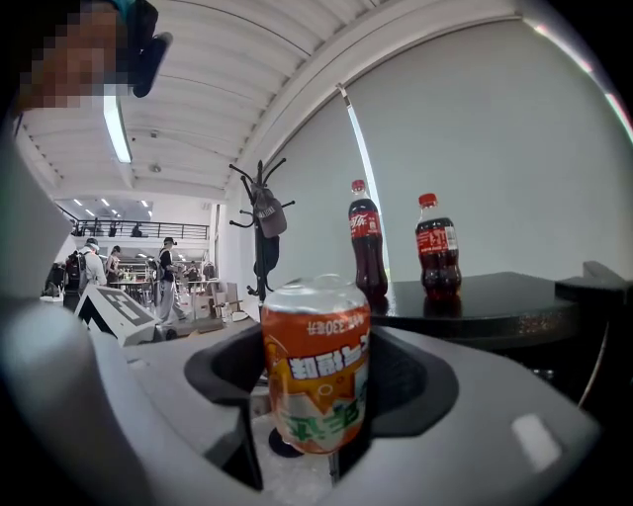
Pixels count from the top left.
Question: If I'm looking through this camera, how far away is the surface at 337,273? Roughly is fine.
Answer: ~92 cm

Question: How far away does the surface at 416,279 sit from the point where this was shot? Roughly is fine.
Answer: ~60 cm

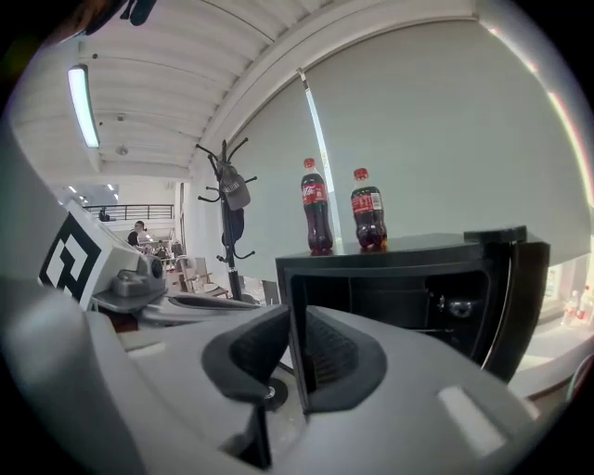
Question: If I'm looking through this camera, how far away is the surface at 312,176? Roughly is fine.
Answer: ~33 cm

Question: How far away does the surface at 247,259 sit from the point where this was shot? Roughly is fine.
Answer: ~141 cm

